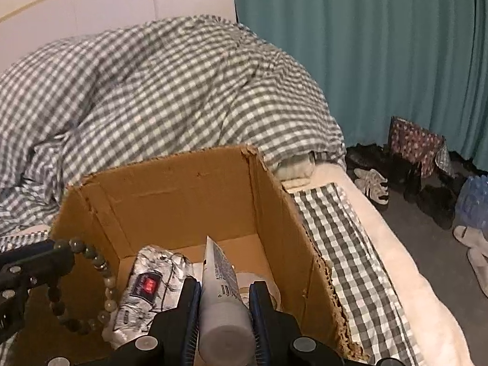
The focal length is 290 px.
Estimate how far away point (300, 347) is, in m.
0.074
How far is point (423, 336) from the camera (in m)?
0.240
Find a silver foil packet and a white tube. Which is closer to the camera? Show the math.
Silver foil packet: at (150, 289), depth ≈ 26.8 cm
White tube: at (223, 298), depth ≈ 10.8 cm
Depths: 10.8 < 26.8
Answer: white tube
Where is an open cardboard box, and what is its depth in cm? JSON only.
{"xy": [178, 194], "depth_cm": 34.7}
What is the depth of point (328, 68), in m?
1.266
